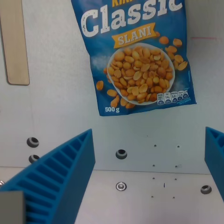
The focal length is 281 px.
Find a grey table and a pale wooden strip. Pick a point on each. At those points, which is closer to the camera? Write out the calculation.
Grey table: pixel (150, 140), depth ≈ 55.5 cm
Pale wooden strip: pixel (13, 41), depth ≈ 46.7 cm
Comparison: 46.7 < 55.5
Closer to the camera: pale wooden strip
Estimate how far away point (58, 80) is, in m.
0.497
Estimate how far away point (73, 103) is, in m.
0.517
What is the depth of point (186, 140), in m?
0.557
